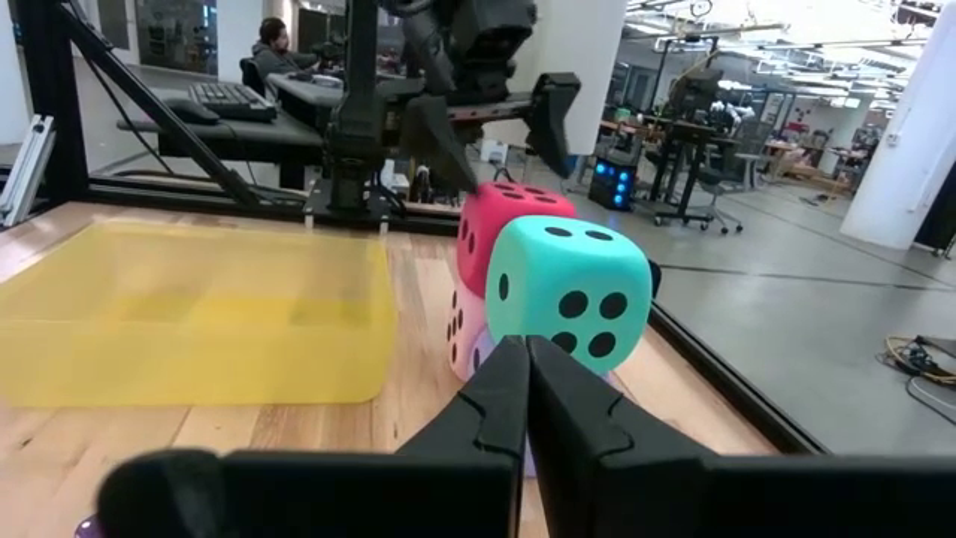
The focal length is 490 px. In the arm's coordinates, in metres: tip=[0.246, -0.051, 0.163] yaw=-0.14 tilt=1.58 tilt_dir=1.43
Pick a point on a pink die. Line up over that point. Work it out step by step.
Pink die: at (466, 342)
Spot straight below the gripper: below the image
Error right in the image ≈ 0.000 m
Error up in the image ≈ 0.227 m
Image right, in the arm's axes = (cos(yaw), sin(yaw)) = (cos(-0.14), sin(-0.14)) = (0.990, -0.140)
Image up, in the arm's axes = (-sin(yaw), cos(yaw)) = (0.140, 0.990)
Move = error right × image right + error up × image up = 0.000 × (0.990, -0.140) + 0.227 × (0.140, 0.990) = (0.032, 0.225) m
Target = tip + move = (0.246, -0.051) + (0.032, 0.225) = (0.278, 0.174) m
Length of the move = √(0.032² + 0.225²) = 0.227 m
Lined up before the move (within 0.02 m)? 0.227 ≥ 0.02, so no
